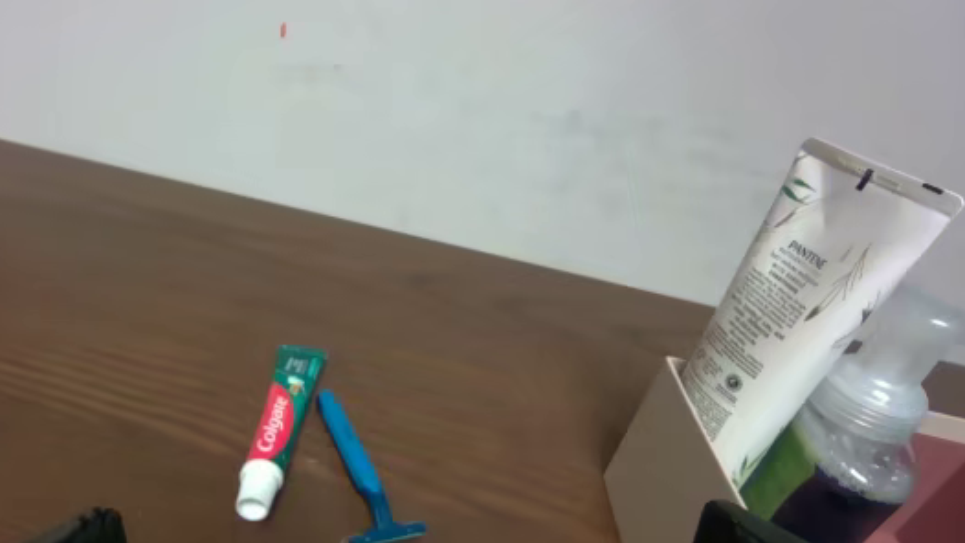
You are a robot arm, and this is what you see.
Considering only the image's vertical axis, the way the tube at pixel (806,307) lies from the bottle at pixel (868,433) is up.
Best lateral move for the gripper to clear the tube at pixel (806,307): left.
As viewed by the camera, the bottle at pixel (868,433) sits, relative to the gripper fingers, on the right.
